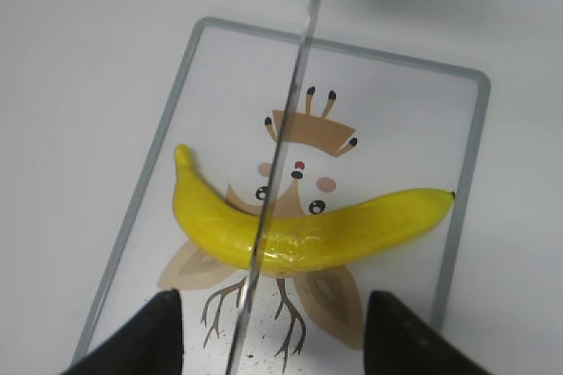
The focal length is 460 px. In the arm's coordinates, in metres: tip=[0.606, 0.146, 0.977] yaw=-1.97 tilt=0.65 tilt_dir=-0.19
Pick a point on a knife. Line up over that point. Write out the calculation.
Knife: at (244, 310)
Going straight down, the gripper lands at: (314, 333)
Gap right in the image ≈ -0.046 m
Gap up in the image ≈ 0.014 m
Image right, in the arm's axes = (cos(yaw), sin(yaw)) = (cos(-1.97), sin(-1.97)) = (-0.389, -0.921)
Image up, in the arm's axes = (-sin(yaw), cos(yaw)) = (0.921, -0.389)
Move = gap right · image right + gap up · image up = -0.046 · (-0.389, -0.921) + 0.014 · (0.921, -0.389) = (0.031, 0.037) m
Target = tip + move = (0.606, 0.146) + (0.031, 0.037) = (0.637, 0.183) m
Length of the move = √(0.031² + 0.037²) = 0.048 m
Already lined up (within 0.02 m)? 0.048 ≥ 0.02, so no
